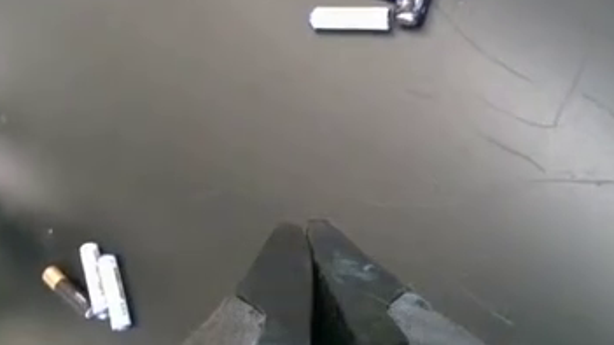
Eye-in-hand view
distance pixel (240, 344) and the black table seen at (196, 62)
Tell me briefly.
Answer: Close to 29.1 cm.
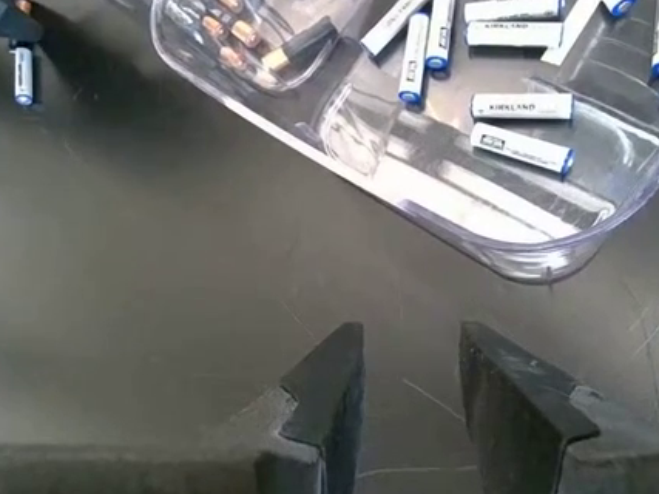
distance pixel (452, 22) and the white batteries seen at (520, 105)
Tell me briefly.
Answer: Close to 6.4 cm.
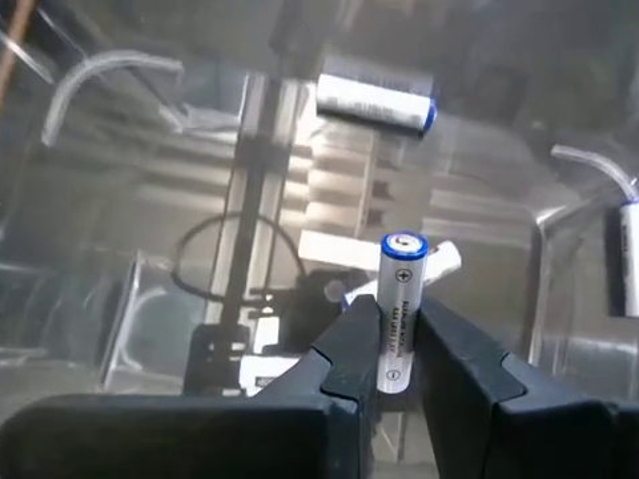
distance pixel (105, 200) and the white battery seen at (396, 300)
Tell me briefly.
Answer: Close to 11.7 cm.
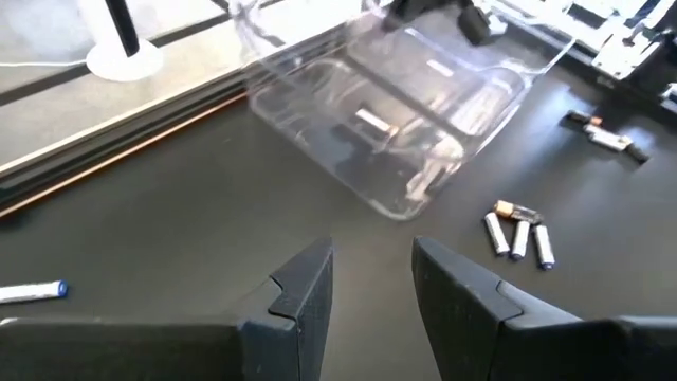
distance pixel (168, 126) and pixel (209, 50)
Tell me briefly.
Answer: Close to 168.0 cm.
